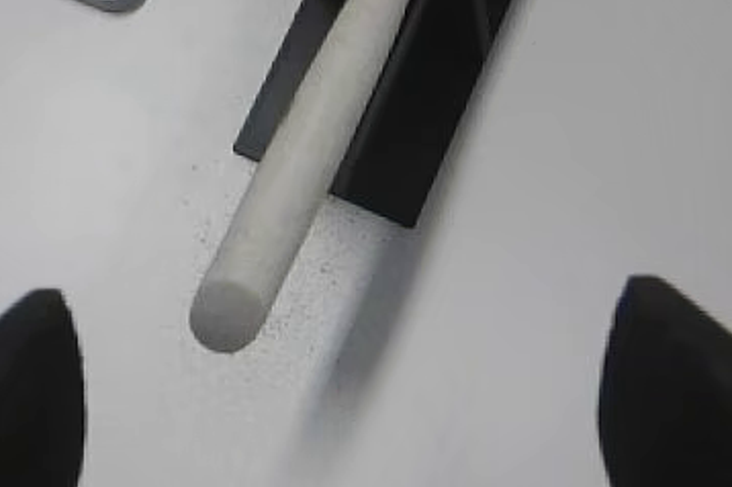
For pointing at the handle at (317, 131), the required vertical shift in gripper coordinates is down.
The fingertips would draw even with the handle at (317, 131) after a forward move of 5.2 in.
